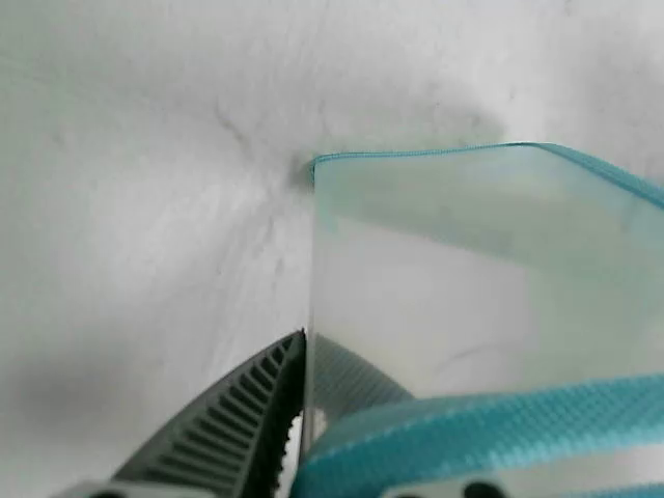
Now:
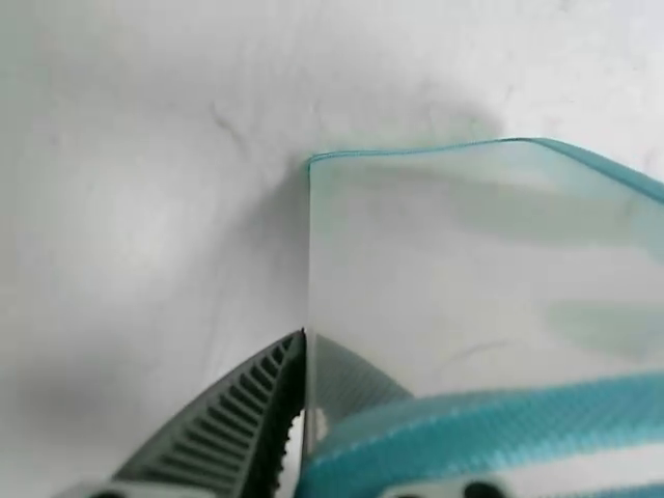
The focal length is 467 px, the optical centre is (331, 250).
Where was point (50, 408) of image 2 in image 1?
[51, 406]
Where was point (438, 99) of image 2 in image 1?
[442, 101]
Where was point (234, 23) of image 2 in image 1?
[239, 22]
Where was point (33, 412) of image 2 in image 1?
[34, 411]
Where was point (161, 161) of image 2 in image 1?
[164, 160]
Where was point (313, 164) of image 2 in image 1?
[318, 165]
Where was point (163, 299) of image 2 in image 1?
[165, 299]
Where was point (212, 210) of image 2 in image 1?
[215, 210]
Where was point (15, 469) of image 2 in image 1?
[15, 467]
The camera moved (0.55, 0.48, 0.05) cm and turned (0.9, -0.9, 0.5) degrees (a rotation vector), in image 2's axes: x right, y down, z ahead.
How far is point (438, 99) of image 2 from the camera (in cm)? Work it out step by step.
Same point in image 1: (442, 101)
Lens distortion: small
Corrected for the turn = (442, 101) rotated by (-0.9, 0.9, -0.5) degrees = (448, 107)
Shift in x = 448 - 438 = 10 px
Pixels from centre = 448 - 331 = 117 px
Depth = (focal length * move right - pixels from centre * move ahead) / shift = (467 * 0.55 - 117 * 0.05) / 10 = (256.85 - 5.85) / 10 = 251 / 10 = 25.1 cm
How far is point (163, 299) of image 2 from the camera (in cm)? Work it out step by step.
Same point in image 1: (165, 299)
Lens distortion: small
Corrected for the turn = (165, 299) rotated by (-0.9, 0.9, -0.5) degrees = (173, 308)
Shift in x = 173 - 163 = 10 px
Pixels from centre = 173 - 331 = -158 px
Depth = (focal length * move right - pixels from centre * move ahead) / shift = (467 * 0.55 - (-158) * 0.05) / 10 = (256.85 - (-7.9)) / 10 = 264.75 / 10 = 26.5 cm
